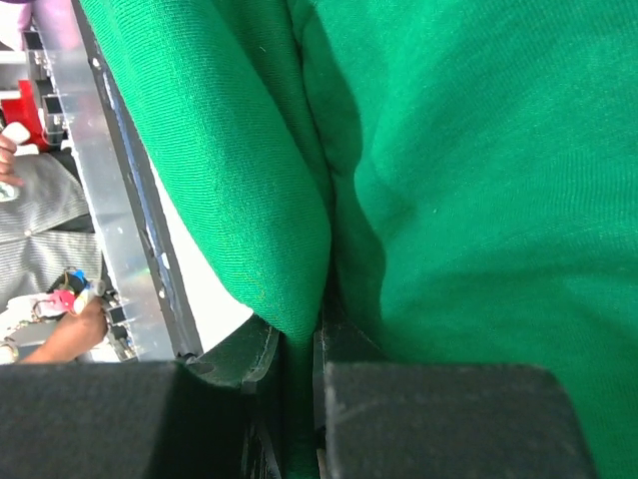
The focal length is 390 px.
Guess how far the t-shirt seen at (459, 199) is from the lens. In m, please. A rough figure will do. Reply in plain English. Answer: Measured from the camera, the t-shirt seen at (459, 199) is 0.09 meters away.
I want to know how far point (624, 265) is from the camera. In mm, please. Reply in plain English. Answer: Looking through the camera, point (624, 265) is about 72 millimeters away.
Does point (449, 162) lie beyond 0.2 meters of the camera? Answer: No
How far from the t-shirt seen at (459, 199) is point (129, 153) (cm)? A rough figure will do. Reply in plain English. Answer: The 3D distance between point (129, 153) and the t-shirt seen at (459, 199) comes to 38 centimeters.
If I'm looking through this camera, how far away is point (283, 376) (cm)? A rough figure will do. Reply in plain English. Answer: Point (283, 376) is at a depth of 10 centimeters.
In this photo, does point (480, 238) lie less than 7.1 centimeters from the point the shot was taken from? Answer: No
